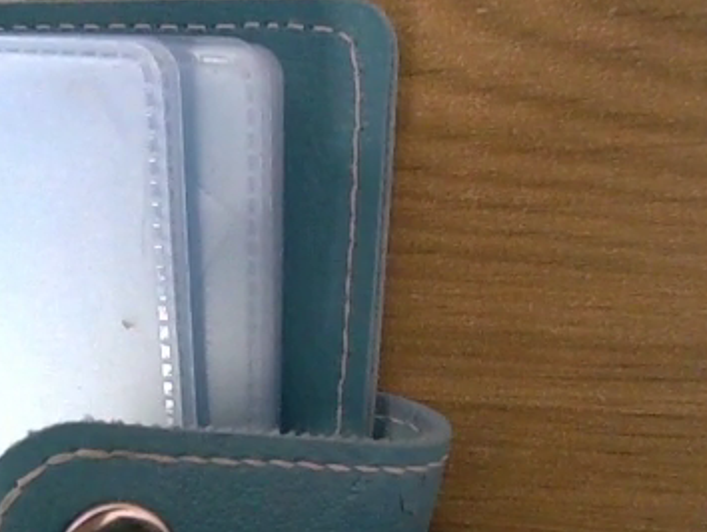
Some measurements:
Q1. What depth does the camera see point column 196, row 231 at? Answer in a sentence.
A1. It's 7.5 centimetres away.

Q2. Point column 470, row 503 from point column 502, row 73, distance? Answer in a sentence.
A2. That's roughly 4.8 centimetres.

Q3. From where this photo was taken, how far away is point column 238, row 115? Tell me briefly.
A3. Roughly 7.3 centimetres.

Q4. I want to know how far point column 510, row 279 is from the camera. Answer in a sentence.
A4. Its depth is about 8.4 centimetres.

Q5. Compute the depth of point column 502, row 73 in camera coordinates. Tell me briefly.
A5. Looks like 7.9 centimetres.

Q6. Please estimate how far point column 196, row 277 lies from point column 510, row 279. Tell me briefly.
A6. Somewhere around 3.3 centimetres.

